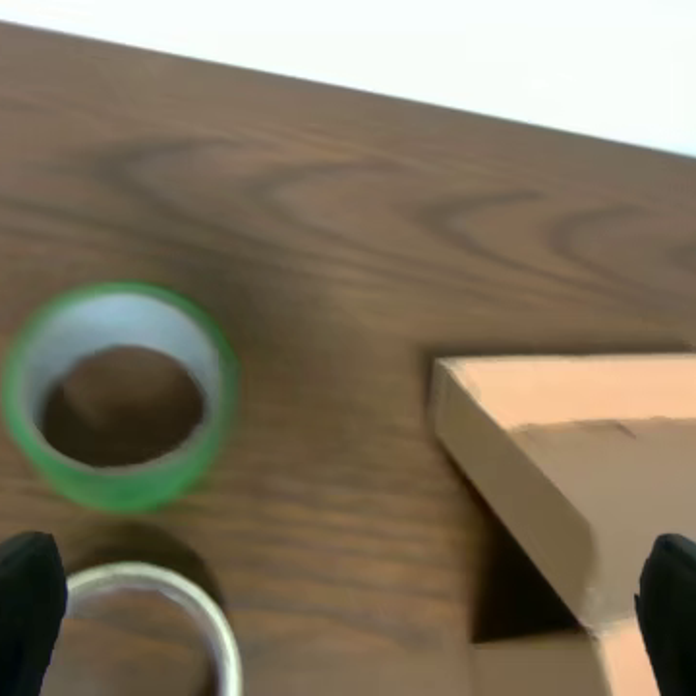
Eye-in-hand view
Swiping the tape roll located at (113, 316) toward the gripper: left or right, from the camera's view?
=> right
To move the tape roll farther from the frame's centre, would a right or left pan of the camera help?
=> right
